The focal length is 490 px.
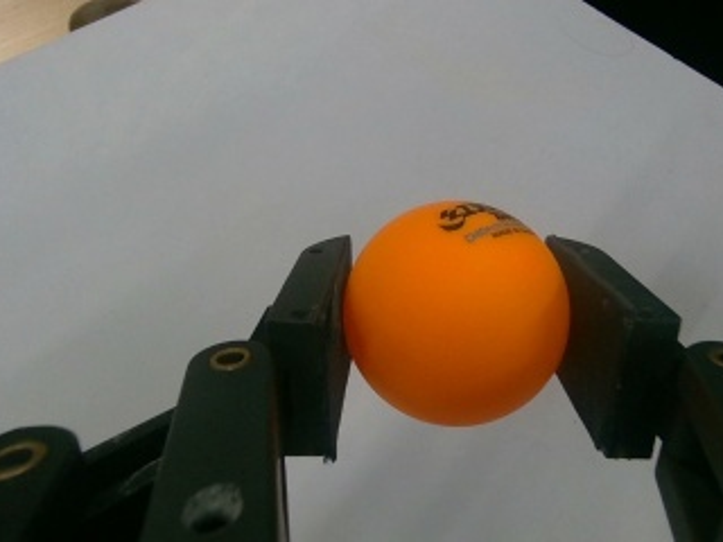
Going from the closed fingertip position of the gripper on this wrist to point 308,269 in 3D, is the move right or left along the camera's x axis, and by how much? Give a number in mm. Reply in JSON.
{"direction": "left", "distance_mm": 28}

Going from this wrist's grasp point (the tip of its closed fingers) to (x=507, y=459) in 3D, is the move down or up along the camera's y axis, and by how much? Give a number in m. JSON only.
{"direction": "down", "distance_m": 0.068}

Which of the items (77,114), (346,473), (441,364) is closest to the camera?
(441,364)

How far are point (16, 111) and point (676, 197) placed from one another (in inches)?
13.36

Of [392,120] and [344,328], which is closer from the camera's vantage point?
[344,328]

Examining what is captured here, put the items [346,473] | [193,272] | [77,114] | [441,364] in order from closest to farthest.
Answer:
[441,364], [346,473], [193,272], [77,114]

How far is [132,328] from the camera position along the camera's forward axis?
7.65 inches

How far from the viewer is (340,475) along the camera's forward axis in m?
0.179

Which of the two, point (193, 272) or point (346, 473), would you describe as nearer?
point (346, 473)

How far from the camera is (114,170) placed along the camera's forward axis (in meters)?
0.226

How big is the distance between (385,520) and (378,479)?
1.4 centimetres

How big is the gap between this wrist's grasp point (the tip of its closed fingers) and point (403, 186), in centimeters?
14.0

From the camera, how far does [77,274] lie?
7.94 inches

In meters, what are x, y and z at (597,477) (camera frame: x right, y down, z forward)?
(0.095, 0.083, 0.190)

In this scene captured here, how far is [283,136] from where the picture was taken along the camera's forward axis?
0.813 feet

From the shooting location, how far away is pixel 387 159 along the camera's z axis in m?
0.250

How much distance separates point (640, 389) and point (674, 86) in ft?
1.051

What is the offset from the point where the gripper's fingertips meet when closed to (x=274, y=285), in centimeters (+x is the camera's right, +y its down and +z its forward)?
(-5.5, 0.0, 9.8)

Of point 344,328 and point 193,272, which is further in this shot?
point 193,272

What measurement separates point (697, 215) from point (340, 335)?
0.260 m

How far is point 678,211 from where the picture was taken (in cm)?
26.0

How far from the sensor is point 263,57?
0.890 ft

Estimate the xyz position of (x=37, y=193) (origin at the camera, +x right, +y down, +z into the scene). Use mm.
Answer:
(-137, -33, 216)

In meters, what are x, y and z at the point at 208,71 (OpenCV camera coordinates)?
(-0.079, -0.105, 0.261)

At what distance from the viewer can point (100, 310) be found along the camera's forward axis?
196 millimetres

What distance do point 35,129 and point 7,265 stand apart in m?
0.070

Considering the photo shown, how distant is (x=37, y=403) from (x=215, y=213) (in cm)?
9.7
